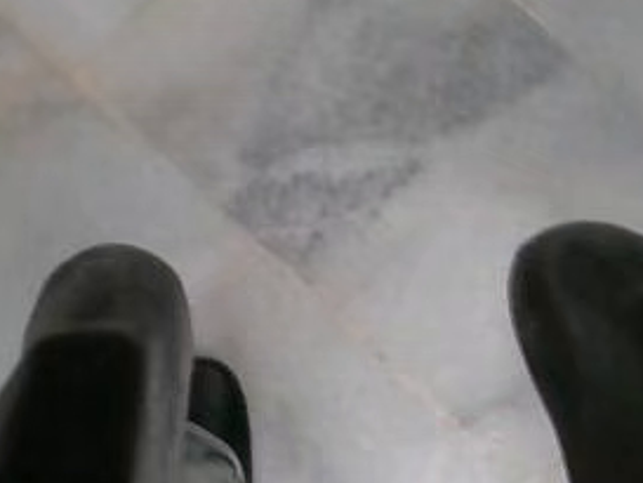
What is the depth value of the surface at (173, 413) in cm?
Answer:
about 7.9 centimeters
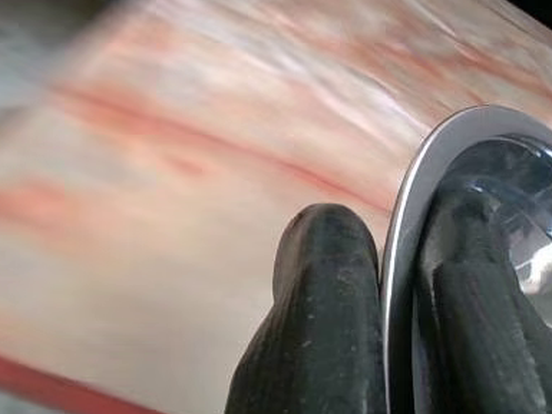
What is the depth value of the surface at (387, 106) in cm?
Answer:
about 37.0 centimeters
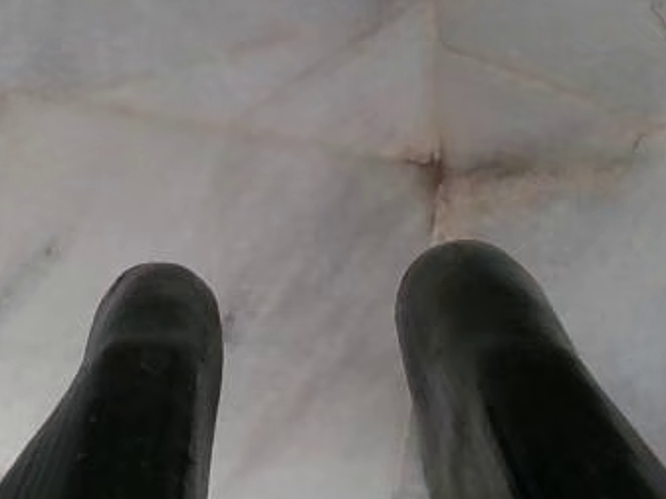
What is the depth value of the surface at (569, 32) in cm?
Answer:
about 66.6 centimeters
